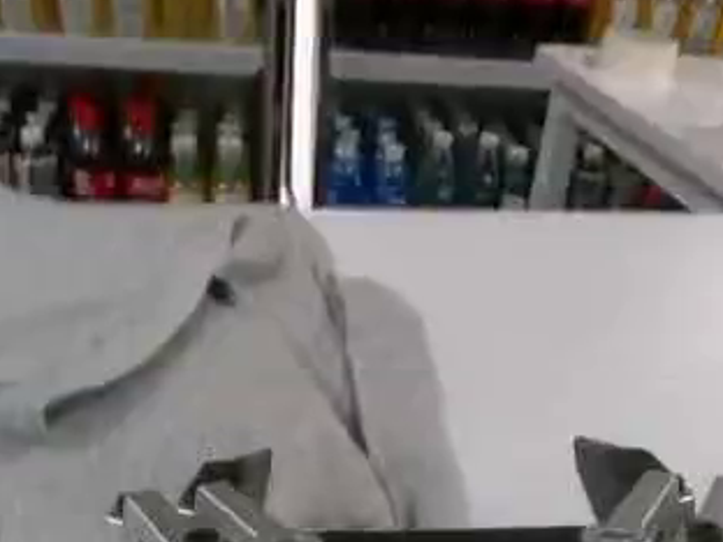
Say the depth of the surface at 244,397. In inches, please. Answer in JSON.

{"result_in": 12}

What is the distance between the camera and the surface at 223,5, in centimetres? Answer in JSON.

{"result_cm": 113}

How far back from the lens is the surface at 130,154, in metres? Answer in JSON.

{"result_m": 1.20}

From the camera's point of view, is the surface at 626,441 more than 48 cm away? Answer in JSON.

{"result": false}

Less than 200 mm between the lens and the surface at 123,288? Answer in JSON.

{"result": false}

